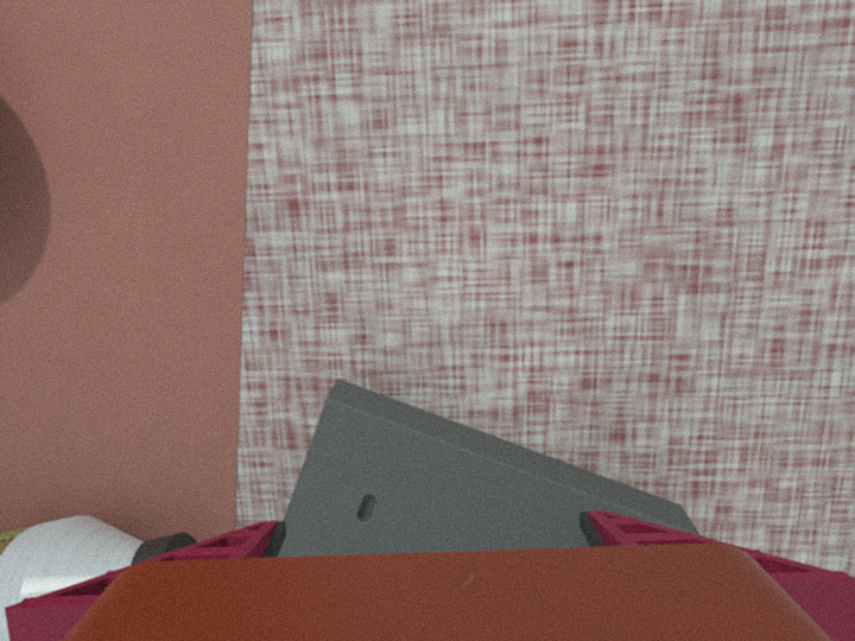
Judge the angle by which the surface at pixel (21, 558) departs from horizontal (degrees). ~65°.
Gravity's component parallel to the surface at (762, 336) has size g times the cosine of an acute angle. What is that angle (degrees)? ~90°.
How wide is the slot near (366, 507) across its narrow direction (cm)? ~0.5 cm.
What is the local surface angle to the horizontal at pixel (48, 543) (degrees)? ~79°.
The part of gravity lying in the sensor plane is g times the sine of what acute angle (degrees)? ~15°.
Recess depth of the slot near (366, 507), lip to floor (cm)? ~0.3 cm.
